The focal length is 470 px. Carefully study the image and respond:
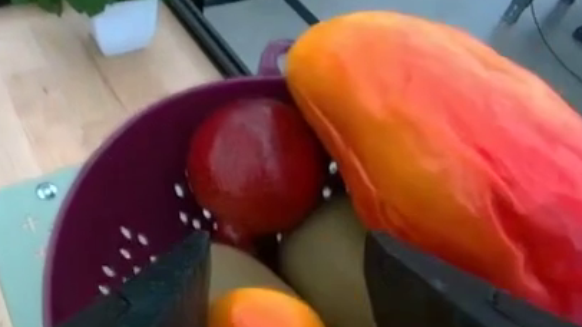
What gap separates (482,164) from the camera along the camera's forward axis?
11.7 centimetres

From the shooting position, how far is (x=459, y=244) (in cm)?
11.7

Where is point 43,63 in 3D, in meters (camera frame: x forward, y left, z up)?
(0.458, 0.257, 0.104)

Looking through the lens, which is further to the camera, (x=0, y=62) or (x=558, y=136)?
(x=0, y=62)

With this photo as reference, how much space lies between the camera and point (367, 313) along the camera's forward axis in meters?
0.143

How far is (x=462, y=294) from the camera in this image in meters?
0.075

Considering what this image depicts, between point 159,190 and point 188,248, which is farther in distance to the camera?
point 159,190

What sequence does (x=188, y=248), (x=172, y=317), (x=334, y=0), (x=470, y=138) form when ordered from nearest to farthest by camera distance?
1. (x=172, y=317)
2. (x=188, y=248)
3. (x=470, y=138)
4. (x=334, y=0)

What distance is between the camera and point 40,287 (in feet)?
0.568

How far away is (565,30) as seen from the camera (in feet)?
8.559

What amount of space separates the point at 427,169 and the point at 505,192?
18mm

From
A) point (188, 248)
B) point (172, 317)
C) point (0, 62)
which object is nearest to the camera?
point (172, 317)

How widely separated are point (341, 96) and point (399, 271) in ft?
0.215

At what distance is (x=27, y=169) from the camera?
1.233 feet

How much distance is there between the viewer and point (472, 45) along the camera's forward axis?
145 millimetres

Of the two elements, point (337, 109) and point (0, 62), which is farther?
point (0, 62)

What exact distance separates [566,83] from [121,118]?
2351mm

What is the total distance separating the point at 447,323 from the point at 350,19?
104 mm

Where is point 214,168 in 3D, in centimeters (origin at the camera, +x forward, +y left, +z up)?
(15.1, 2.6, -0.2)

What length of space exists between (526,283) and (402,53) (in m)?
0.068

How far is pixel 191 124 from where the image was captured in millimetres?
163

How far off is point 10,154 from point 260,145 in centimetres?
32.7

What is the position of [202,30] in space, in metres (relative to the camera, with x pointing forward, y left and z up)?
(0.528, 0.102, 0.152)
